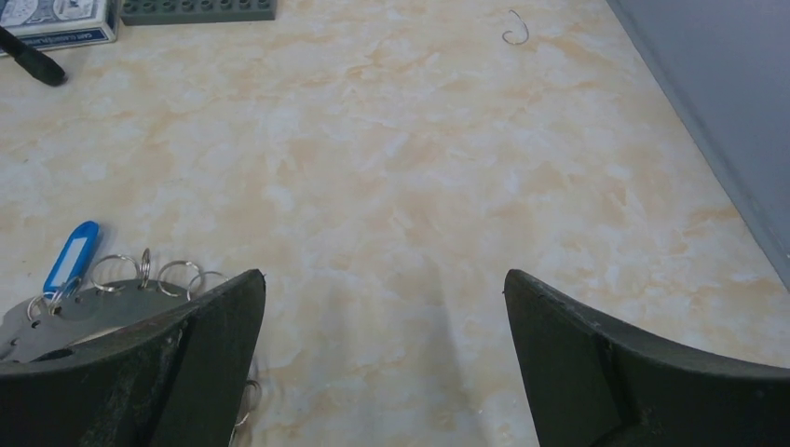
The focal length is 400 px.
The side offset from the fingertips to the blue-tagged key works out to 18 cm left.
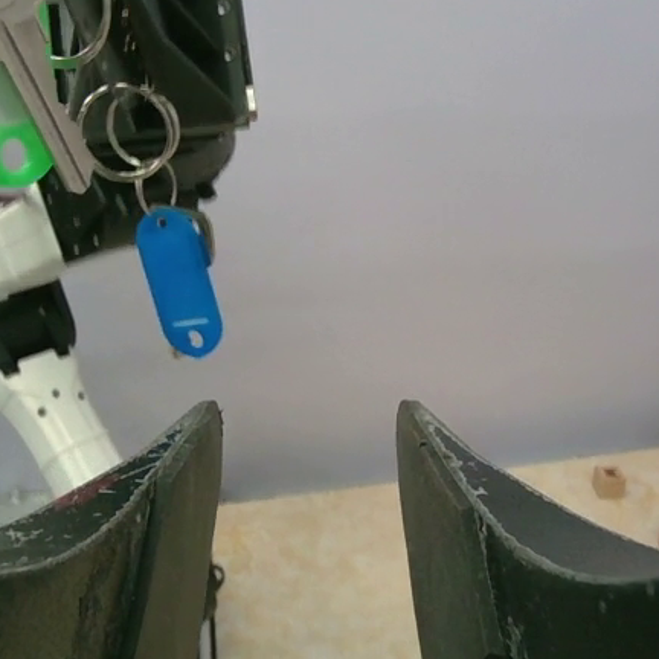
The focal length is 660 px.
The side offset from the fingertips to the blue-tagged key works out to 4 cm left.
